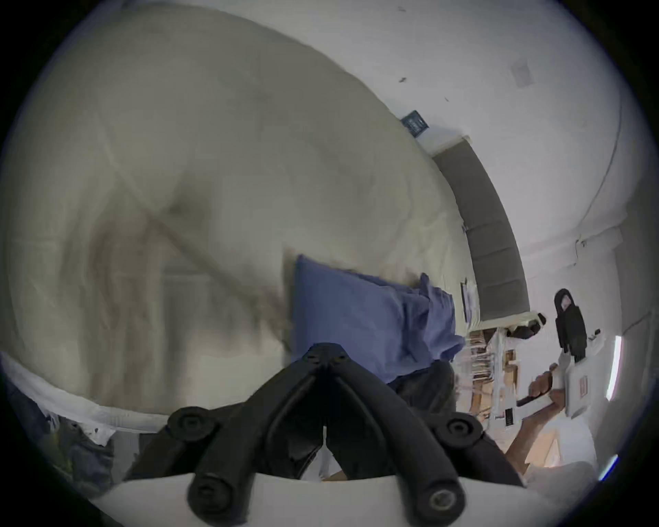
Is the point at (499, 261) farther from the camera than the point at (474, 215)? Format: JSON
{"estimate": false}
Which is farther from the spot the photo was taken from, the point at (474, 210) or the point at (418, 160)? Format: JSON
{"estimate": "point at (474, 210)"}
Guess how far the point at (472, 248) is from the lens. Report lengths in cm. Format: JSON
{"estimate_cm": 86.5}
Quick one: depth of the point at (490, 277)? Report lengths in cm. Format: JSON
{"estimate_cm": 77.3}
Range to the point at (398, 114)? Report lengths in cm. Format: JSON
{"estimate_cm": 90.7}
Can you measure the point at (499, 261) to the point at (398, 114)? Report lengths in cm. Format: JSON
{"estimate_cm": 101.8}
